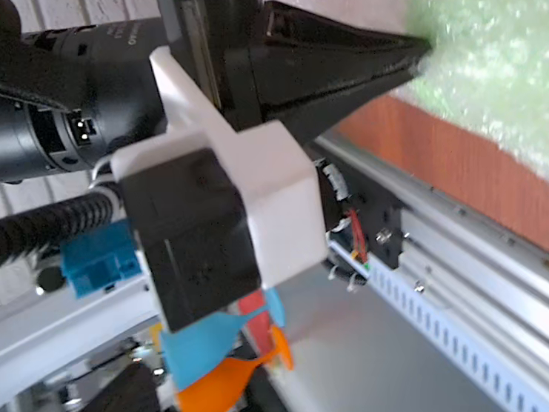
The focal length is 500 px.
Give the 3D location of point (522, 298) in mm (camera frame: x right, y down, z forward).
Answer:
(167, 59, 325)

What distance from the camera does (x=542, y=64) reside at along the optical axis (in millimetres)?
158

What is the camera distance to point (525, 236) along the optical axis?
0.297 m

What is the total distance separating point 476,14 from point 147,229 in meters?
0.138

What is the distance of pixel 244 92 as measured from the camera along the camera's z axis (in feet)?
0.612

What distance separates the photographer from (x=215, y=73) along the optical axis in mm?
183

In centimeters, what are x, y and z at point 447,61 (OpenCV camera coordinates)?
(7.2, -5.6, 19.4)

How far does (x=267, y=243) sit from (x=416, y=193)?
10.78 inches

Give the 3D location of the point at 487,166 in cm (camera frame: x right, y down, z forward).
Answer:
(13.7, -2.2, 30.4)

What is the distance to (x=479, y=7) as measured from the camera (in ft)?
0.578

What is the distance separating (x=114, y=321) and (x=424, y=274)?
9.84 inches

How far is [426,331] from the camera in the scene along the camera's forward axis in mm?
451

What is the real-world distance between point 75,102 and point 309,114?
0.284 feet

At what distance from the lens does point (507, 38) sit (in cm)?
16.8

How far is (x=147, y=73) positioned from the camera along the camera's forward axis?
20.0 cm

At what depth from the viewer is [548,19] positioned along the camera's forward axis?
15.4cm
